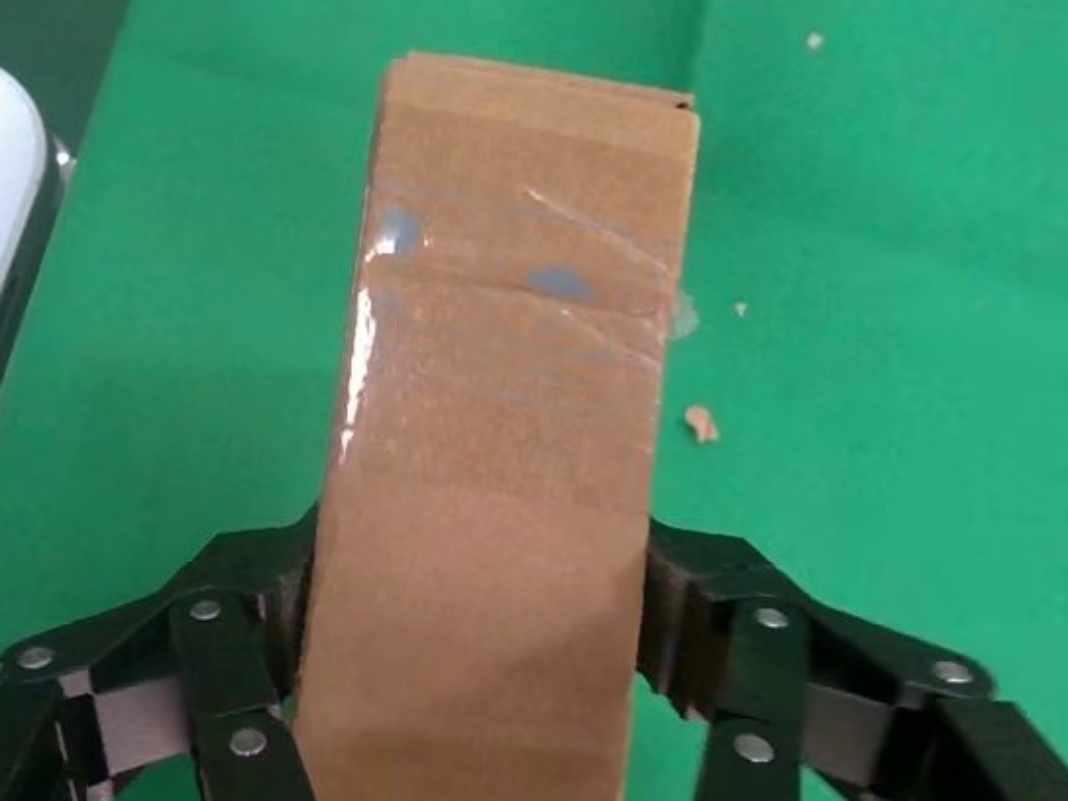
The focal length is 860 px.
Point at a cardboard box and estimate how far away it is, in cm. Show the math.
Location: (483, 507)
Edges: (331, 460), (649, 494)
Span in pixels = √((649 - 331)² + (494 - 460)²) = 320 px
Actual span ≈ 4.9 cm
Distance = focal length · actual span / span in pixels = 860 · 4.9 / 320 = 13.2 cm
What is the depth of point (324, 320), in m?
0.395
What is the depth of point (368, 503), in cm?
13.0
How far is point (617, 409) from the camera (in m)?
0.131
